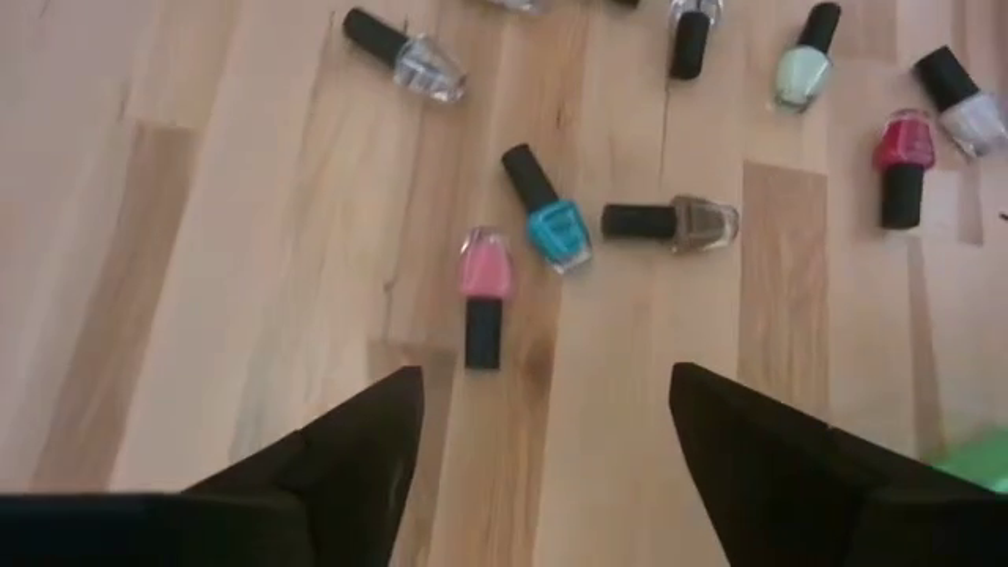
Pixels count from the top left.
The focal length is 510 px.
the dark cap at [939, 71] actual length: 3 centimetres
estimated depth of the dark cap at [939, 71]: 27 centimetres
the blue bottle at [558, 233] z-depth: 23 centimetres
